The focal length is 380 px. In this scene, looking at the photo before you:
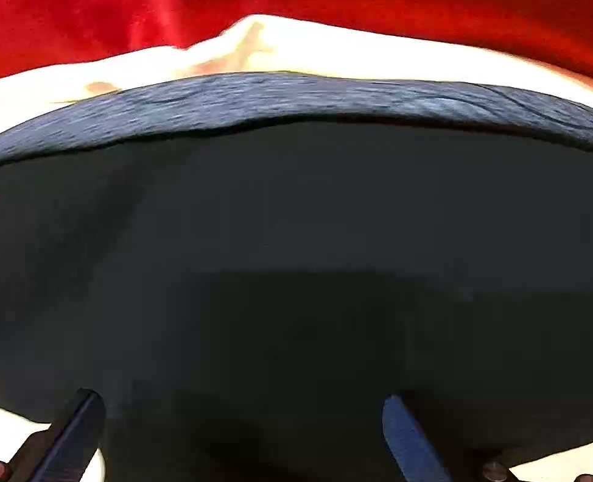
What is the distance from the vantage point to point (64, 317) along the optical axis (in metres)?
0.15

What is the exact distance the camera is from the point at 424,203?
6.05 inches

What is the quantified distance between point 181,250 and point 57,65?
0.20 meters

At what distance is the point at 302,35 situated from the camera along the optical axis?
190 mm

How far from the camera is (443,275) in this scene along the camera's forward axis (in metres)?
0.14

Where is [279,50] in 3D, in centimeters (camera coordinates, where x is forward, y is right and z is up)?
(19.3, -0.6, 10.8)

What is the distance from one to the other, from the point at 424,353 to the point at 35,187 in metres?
0.22

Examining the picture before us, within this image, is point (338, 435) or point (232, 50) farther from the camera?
point (232, 50)

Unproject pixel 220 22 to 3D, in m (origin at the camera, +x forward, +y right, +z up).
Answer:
(0.191, -0.039, 0.130)

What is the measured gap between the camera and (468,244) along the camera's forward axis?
147mm

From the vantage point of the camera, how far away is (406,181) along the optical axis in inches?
6.20

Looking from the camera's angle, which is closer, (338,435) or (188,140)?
(338,435)

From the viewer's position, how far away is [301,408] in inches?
5.18

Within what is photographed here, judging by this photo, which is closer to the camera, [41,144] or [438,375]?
[438,375]

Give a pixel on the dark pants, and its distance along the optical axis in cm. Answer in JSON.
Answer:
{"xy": [240, 269], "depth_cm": 15.0}

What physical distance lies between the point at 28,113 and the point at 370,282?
25.3cm

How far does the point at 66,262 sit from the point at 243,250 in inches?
3.62

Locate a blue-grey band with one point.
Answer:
[301,99]

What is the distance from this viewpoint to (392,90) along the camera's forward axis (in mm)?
166
